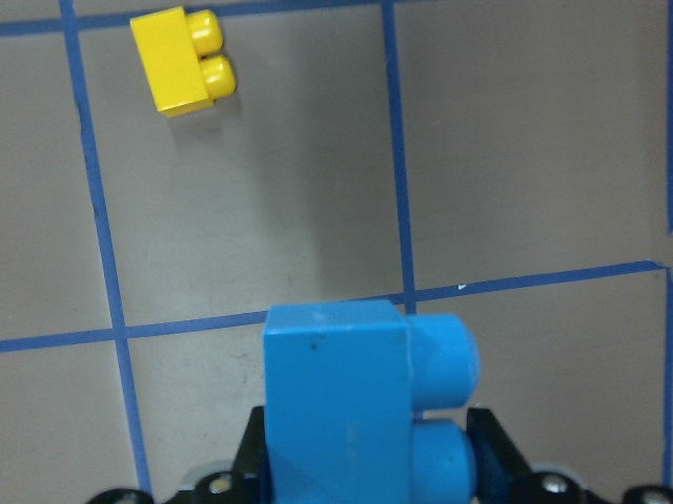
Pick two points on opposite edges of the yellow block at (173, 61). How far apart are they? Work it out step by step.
True size ≈ 5.8 cm
Endpoints: (144, 70), (222, 47)
Size in the image = √((222 − 144)² + (70 − 47)²) = 81 px
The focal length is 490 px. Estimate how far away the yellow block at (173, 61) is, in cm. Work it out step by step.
Distance = focal length × true size / size in the image = 490 × 5.8 / 81 = 35.1 cm
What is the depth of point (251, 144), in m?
0.387
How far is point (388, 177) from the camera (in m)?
0.401
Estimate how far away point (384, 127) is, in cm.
39.5
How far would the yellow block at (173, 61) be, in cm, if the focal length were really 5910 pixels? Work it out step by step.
Distance = focal length × true size / size in the image = 5910 × 5.8 / 81 = 423.2 cm
